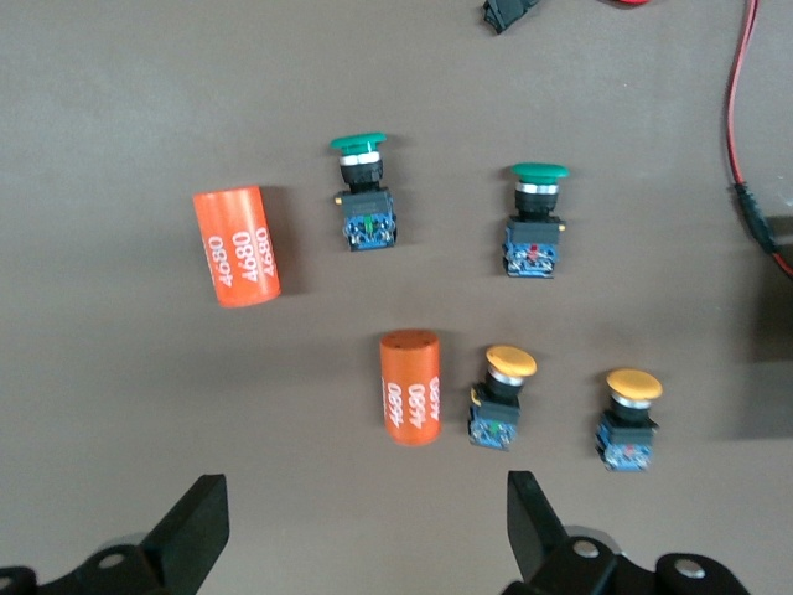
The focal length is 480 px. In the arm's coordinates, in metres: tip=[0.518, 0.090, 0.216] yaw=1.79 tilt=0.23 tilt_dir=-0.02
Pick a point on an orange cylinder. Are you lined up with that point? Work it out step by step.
Orange cylinder: at (232, 222)
Where the gripper would land: (402, 292)
Error right in the picture: about -0.113 m
Error up in the picture: about 0.063 m
Picture right, in the arm's axes = (cos(yaw), sin(yaw)) = (cos(1.79), sin(1.79)) = (-0.217, 0.976)
Picture up, in the arm's axes = (-sin(yaw), cos(yaw)) = (-0.976, -0.217)
Move = error right * picture right + error up * picture up = -0.113 * (-0.217, 0.976) + 0.063 * (-0.976, -0.217) = (-0.037, -0.124) m
Goal = tip + move = (0.518, 0.090) + (-0.037, -0.124) = (0.481, -0.034) m
Distance to move = sqrt((-0.037)^2 + (-0.124)^2) = 0.129 m
Lined up (within 0.02 m)? 0.129 >= 0.02, so no
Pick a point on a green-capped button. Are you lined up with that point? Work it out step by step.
Green-capped button: at (543, 174)
Where the gripper would land: (402, 292)
Error right in the picture: about 0.097 m
Error up in the picture: about 0.090 m
Picture right, in the arm's axes = (cos(yaw), sin(yaw)) = (cos(1.79), sin(1.79)) = (-0.217, 0.976)
Picture up, in the arm's axes = (-sin(yaw), cos(yaw)) = (-0.976, -0.217)
Move = error right * picture right + error up * picture up = 0.097 * (-0.217, 0.976) + 0.090 * (-0.976, -0.217) = (-0.109, 0.075) m
Goal = tip + move = (0.518, 0.090) + (-0.109, 0.075) = (0.409, 0.165) m
Distance to move = sqrt((-0.109)^2 + 0.075^2) = 0.132 m
Lined up (within 0.02 m)? 0.132 >= 0.02, so no
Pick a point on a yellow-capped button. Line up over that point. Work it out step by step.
Yellow-capped button: at (511, 360)
Where the gripper would land: (402, 292)
Error right in the picture: about 0.083 m
Error up in the picture: about -0.047 m
Picture right, in the arm's axes = (cos(yaw), sin(yaw)) = (cos(1.79), sin(1.79)) = (-0.217, 0.976)
Picture up, in the arm's axes = (-sin(yaw), cos(yaw)) = (-0.976, -0.217)
Move = error right * picture right + error up * picture up = 0.083 * (-0.217, 0.976) + (-0.047) * (-0.976, -0.217) = (0.028, 0.091) m
Goal = tip + move = (0.518, 0.090) + (0.028, 0.091) = (0.546, 0.181) m
Distance to move = sqrt(0.028^2 + 0.091^2) = 0.095 m
Lined up before moving (within 0.02 m)? 0.095 >= 0.02, so no
